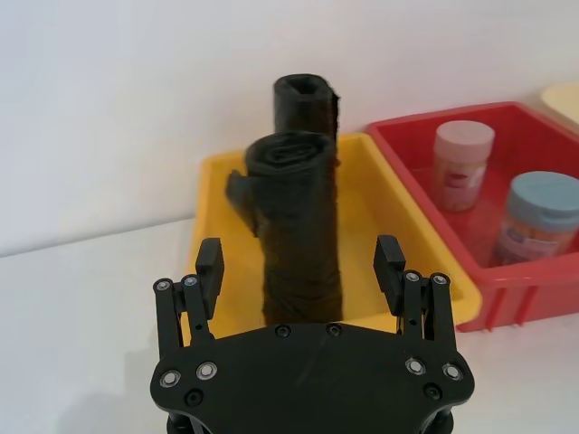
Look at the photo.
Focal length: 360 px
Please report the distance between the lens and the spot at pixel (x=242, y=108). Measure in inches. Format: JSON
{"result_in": 13.9}
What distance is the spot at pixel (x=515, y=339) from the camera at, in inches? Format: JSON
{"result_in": 10.2}
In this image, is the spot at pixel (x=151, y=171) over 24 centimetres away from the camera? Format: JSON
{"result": true}
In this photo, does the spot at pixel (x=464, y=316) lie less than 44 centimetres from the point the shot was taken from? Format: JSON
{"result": true}
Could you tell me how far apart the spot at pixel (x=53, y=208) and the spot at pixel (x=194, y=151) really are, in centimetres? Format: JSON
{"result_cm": 16.0}
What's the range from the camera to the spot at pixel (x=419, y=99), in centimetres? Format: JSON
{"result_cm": 40.6}
